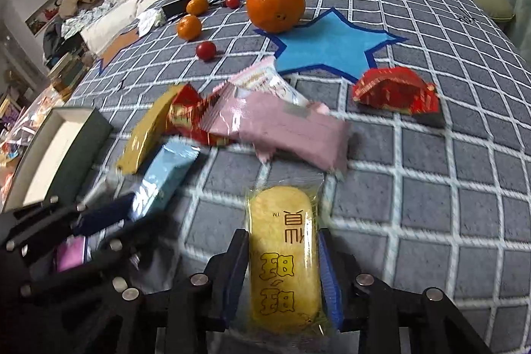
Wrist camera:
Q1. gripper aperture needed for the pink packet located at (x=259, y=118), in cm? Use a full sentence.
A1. The true width of the pink packet located at (x=259, y=118) is 2.9 centimetres.

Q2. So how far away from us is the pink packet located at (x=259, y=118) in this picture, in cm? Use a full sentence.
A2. The distance between the lens and the pink packet located at (x=259, y=118) is 13.8 centimetres.

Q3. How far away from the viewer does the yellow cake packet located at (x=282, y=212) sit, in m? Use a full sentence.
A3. The camera sees the yellow cake packet located at (x=282, y=212) at a depth of 0.123 metres.

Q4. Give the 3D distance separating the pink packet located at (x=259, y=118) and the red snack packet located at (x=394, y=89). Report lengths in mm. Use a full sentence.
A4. The Euclidean distance from the pink packet located at (x=259, y=118) to the red snack packet located at (x=394, y=89) measures 91 millimetres.

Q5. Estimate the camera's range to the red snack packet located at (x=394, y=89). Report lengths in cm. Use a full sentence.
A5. In camera coordinates, the red snack packet located at (x=394, y=89) has a depth of 13.7 centimetres.

